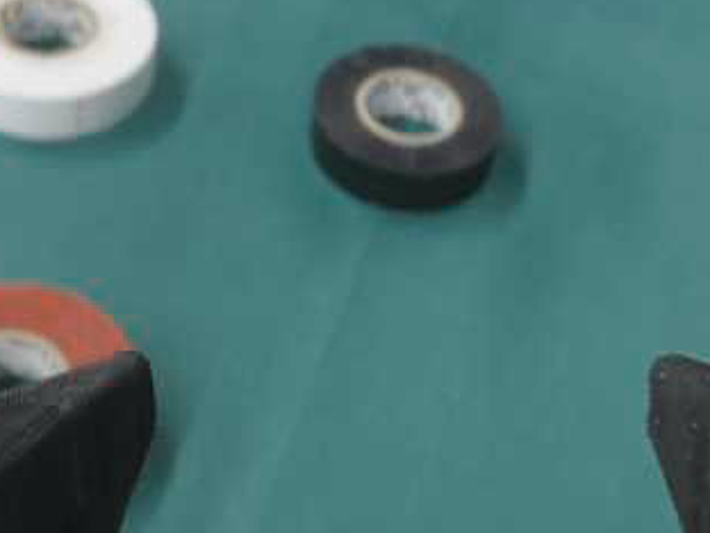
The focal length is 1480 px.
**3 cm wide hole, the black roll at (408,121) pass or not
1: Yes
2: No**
2

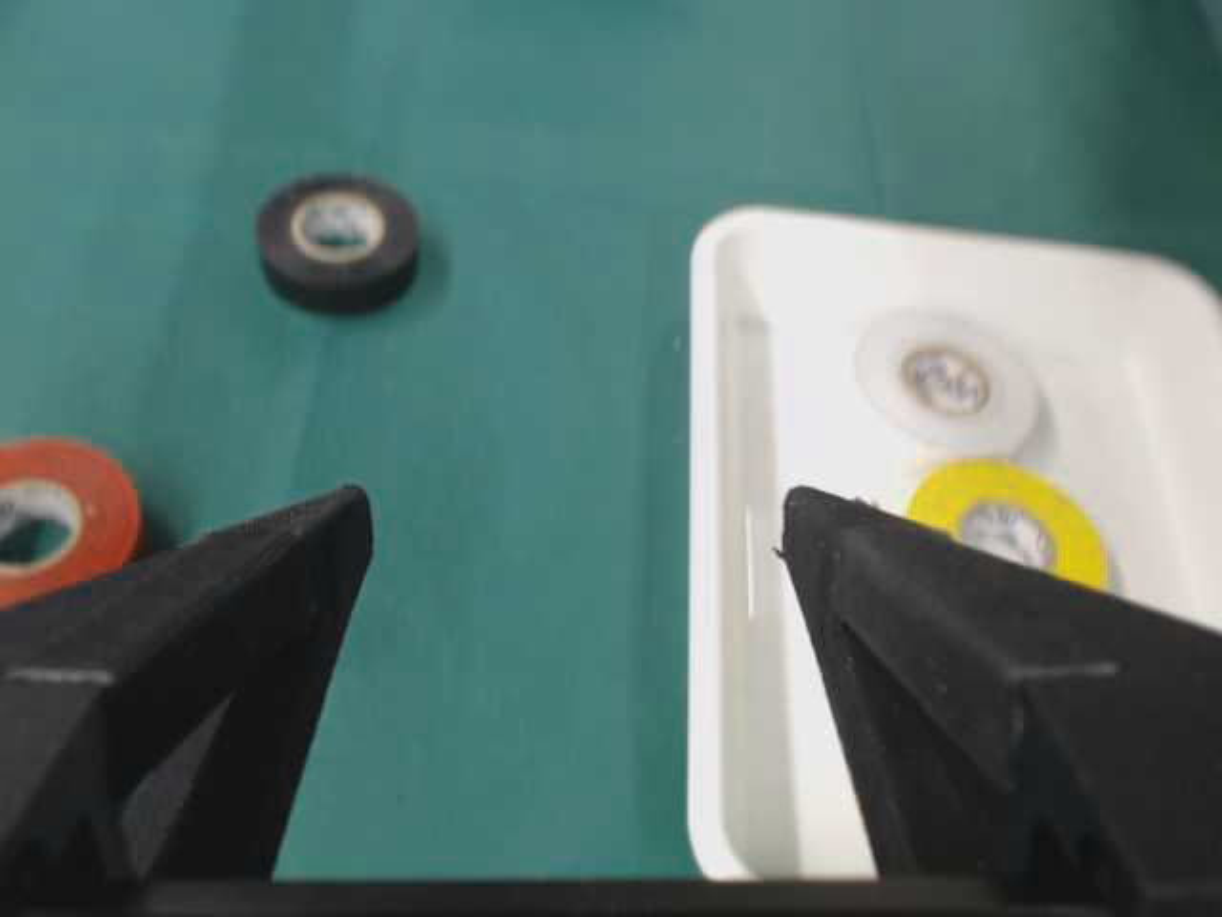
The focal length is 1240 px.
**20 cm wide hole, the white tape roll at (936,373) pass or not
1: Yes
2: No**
1

